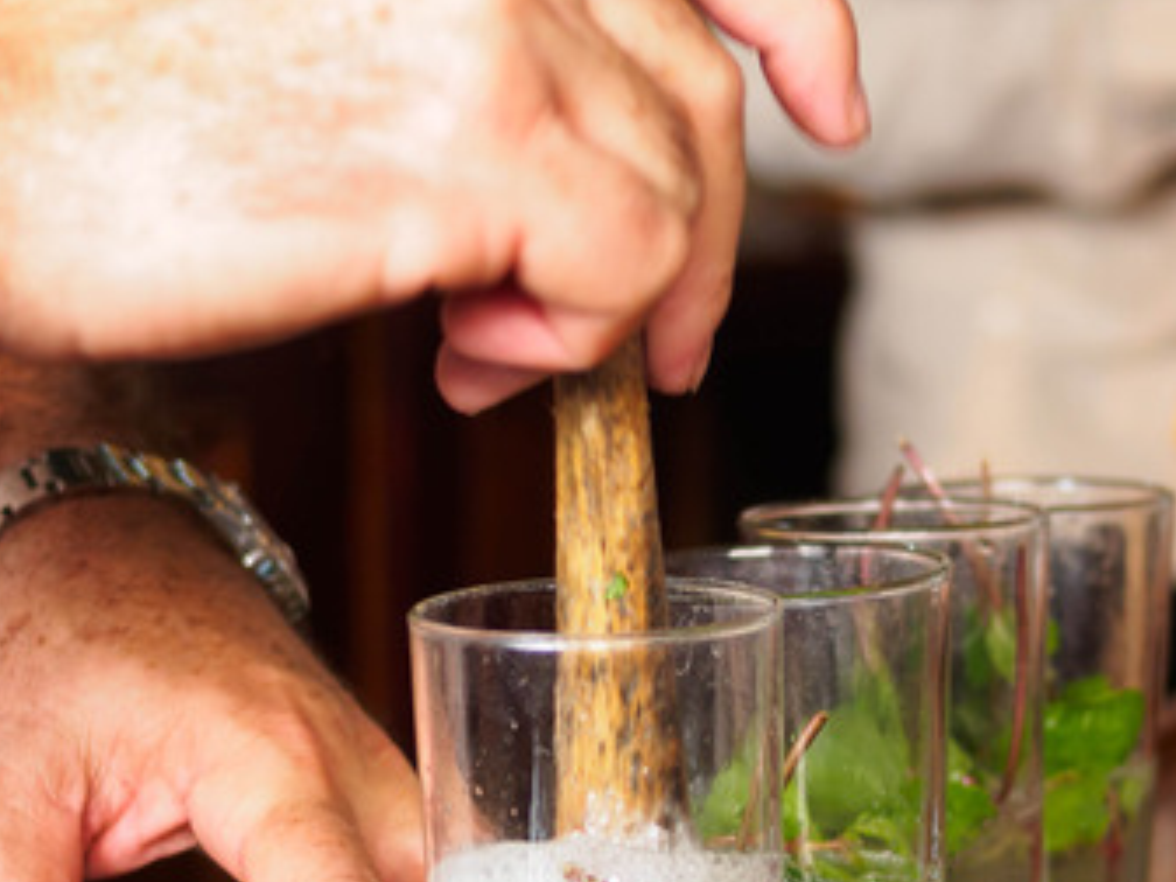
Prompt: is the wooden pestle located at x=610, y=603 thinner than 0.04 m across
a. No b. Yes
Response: b.

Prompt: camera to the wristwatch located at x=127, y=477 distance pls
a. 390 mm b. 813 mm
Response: b.

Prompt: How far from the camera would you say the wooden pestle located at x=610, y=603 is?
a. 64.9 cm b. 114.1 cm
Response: a.

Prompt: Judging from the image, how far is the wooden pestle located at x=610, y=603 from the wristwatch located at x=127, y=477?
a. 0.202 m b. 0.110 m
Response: a.

